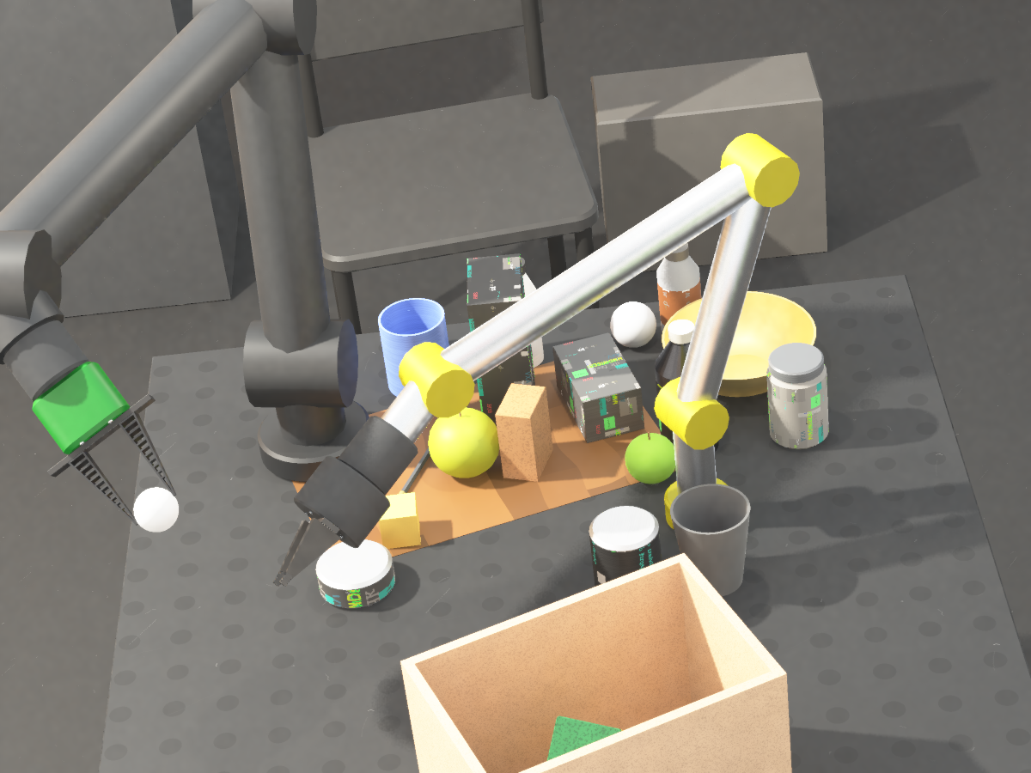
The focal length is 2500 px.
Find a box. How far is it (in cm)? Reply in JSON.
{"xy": [598, 387], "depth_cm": 292.7}
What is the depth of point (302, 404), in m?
2.901
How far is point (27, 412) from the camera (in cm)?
438.8
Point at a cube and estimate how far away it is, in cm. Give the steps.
Location: (400, 522)
Edge pixels: (395, 495), (402, 546)
Size in pixels = √((402 − 395)² + (546 − 495)²) = 51 px
Actual size ≈ 5.8 cm
Depth = focal length × actual size ÷ size in pixels = 2500 × 5.8 ÷ 51 = 284.3 cm
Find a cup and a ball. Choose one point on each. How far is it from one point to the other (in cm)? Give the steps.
Cup: at (713, 532), depth ≈ 263.4 cm
Ball: at (155, 509), depth ≈ 236.7 cm
Offset in the image plane ≈ 55.1 cm
Depth offset = 263.4 − 236.7 = 26.7 cm
Straight-line distance = √(offset in the image plane² + depth offset²) = √(55.1² + 26.7²) = 61.2 cm
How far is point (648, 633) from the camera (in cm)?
244.4
